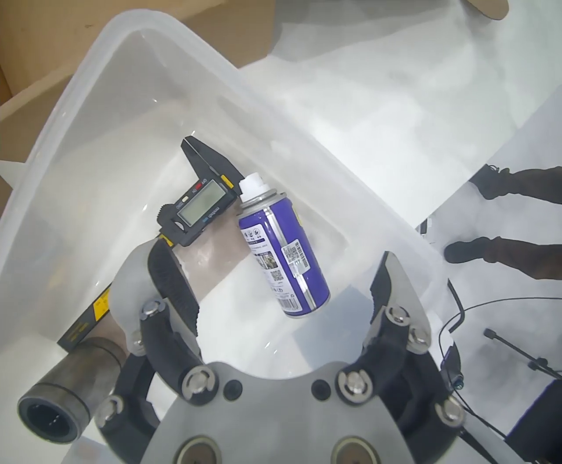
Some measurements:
> Checking: how far is the dull metal sleeve at column 75, row 381 from my camera right now? Reply in plain English.
The range from the camera to the dull metal sleeve at column 75, row 381 is 5.8 inches.
> What distance separates the spot at pixel column 114, row 270 from the camera? Reply in plain English.
In this image, the depth of the spot at pixel column 114, row 270 is roughly 7.2 inches.
> Measure the blue spray can at column 282, row 254 to the dull metal sleeve at column 75, row 381, straight line. Reply in plain English.
The actual distance between the blue spray can at column 282, row 254 and the dull metal sleeve at column 75, row 381 is close to 7.4 inches.
> distance from camera to the digital caliper at column 200, row 212? Reply in plain English.
The camera sees the digital caliper at column 200, row 212 at a depth of 6.5 inches.
> From the camera, how far is the spot at pixel column 369, row 348? Reply in plain English.
The camera sees the spot at pixel column 369, row 348 at a depth of 2.9 inches.
> Need depth of the spot at pixel column 424, row 102 from the camera. Reply in plain English.
The spot at pixel column 424, row 102 lies at roughly 7.3 inches from the camera.
> Taking depth into account, what's the distance between the digital caliper at column 200, row 212 and the spot at pixel column 364, row 128? Reply in plain English.
Measured in 3D, the distance from the digital caliper at column 200, row 212 to the spot at pixel column 364, row 128 is 6.3 inches.
